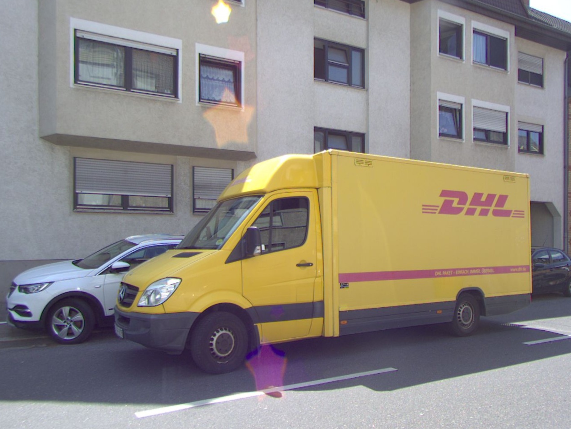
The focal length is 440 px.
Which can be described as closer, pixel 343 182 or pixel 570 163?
pixel 343 182

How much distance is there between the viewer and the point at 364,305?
6094mm

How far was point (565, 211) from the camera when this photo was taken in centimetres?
2032

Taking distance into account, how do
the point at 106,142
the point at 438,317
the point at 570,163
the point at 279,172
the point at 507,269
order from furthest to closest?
1. the point at 570,163
2. the point at 106,142
3. the point at 507,269
4. the point at 438,317
5. the point at 279,172

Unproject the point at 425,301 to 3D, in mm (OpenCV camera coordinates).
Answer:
(2127, 1264, 6782)

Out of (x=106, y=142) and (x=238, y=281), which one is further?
(x=106, y=142)

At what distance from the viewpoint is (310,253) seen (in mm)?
5774

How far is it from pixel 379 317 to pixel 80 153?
8224mm

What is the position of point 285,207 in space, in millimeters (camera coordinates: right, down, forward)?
(-8, -114, 7951)

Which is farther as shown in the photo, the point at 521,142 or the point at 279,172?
the point at 521,142

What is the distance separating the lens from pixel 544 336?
277 inches

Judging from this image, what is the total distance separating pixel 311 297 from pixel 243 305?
98 centimetres

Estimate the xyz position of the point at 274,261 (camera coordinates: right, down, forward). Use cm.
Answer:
(-14, 56, 550)

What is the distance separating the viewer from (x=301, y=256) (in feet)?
18.7

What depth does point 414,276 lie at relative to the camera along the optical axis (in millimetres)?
6659

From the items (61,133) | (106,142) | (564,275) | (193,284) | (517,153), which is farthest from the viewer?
(517,153)

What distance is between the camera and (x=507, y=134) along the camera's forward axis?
17.7 meters

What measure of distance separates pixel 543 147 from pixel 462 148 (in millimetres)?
5859

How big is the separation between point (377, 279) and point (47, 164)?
27.2 ft

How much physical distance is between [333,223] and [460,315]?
117 inches

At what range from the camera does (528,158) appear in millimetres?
19296

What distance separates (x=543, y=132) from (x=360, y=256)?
1750cm

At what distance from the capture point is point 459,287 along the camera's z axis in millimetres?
7204
